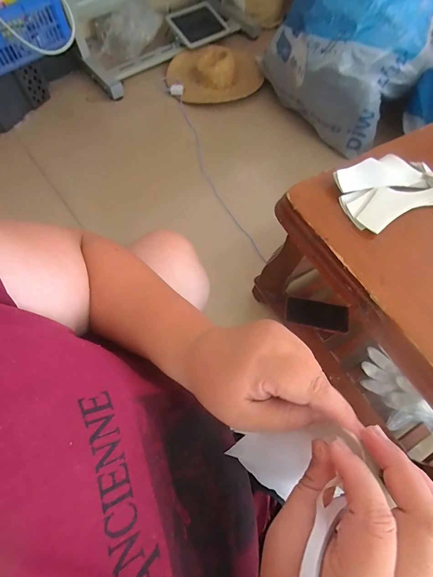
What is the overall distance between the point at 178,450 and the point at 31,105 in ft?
4.746

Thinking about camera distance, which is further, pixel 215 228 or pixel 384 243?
pixel 215 228

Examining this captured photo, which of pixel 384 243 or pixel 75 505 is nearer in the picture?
pixel 75 505

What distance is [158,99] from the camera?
1.279 m

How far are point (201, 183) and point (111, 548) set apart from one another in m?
1.054

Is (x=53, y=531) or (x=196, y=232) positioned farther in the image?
(x=196, y=232)

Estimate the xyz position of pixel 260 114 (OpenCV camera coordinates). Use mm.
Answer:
(183, -724, 1238)

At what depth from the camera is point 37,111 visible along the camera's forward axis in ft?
3.922

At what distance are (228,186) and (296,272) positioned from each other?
48.7cm

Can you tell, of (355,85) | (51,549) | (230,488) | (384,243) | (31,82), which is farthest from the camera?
(31,82)

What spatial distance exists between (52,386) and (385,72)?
1282 millimetres

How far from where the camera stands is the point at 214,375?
0.210m

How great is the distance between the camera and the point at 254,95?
1259mm

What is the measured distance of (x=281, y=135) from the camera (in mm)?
1213

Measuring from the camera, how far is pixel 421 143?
22.79 inches

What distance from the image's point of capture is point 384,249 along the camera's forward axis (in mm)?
462

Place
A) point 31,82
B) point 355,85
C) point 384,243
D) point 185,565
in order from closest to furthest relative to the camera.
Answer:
point 185,565 < point 384,243 < point 355,85 < point 31,82

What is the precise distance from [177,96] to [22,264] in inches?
52.77

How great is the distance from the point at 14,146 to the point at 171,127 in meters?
0.598

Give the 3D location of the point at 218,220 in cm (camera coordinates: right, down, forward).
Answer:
(0.6, -24.3, 106.1)

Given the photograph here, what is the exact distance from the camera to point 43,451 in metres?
0.154

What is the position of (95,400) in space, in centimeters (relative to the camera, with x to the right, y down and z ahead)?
(-7.6, 7.0, 18.6)

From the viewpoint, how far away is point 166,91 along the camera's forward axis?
4.256 feet
